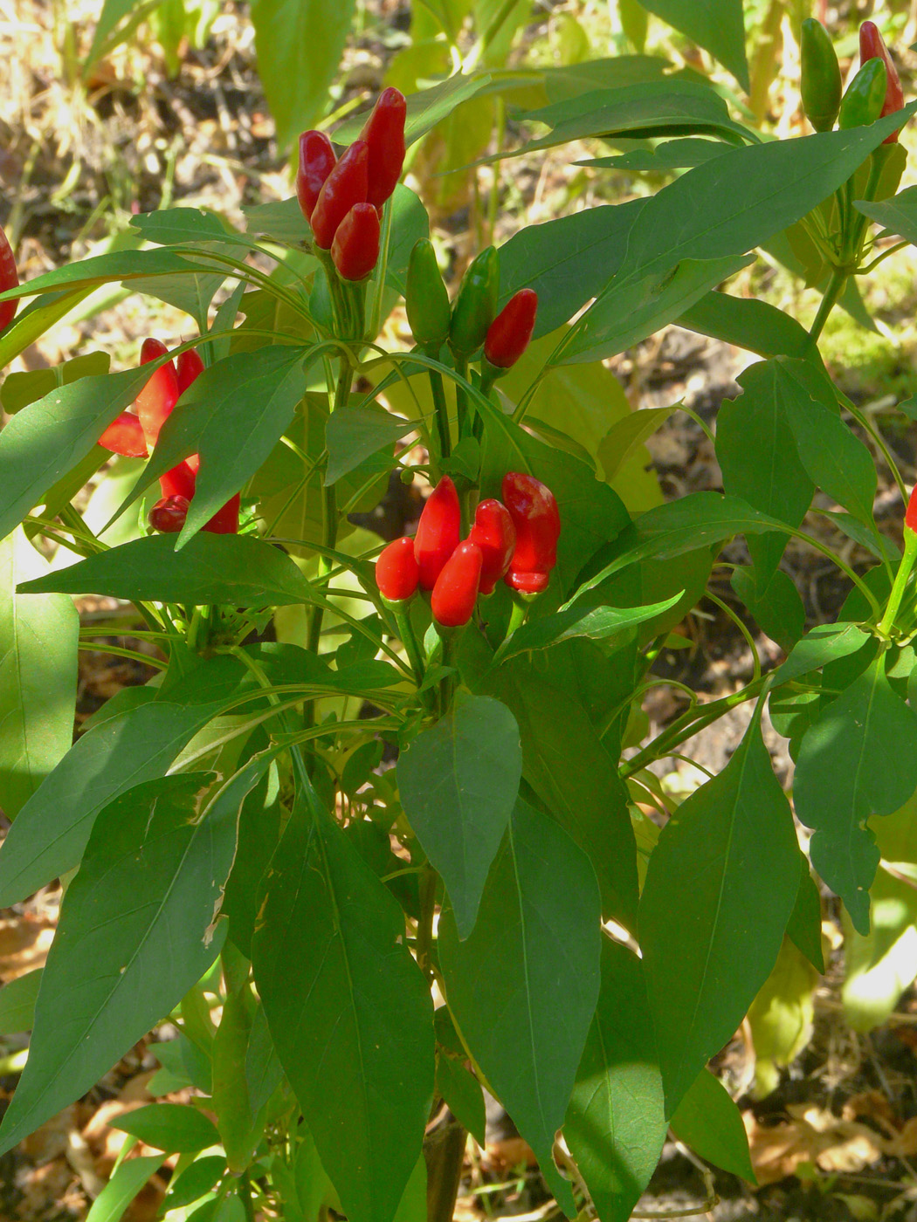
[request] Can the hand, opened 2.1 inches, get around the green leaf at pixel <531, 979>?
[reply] yes
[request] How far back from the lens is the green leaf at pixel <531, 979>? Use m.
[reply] 0.387
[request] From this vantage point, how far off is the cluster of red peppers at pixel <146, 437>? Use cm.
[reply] 45.2
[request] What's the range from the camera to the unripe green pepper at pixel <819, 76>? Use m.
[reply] 0.459
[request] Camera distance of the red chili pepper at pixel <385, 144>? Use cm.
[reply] 40.6
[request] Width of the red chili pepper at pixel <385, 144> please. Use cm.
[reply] 1.0
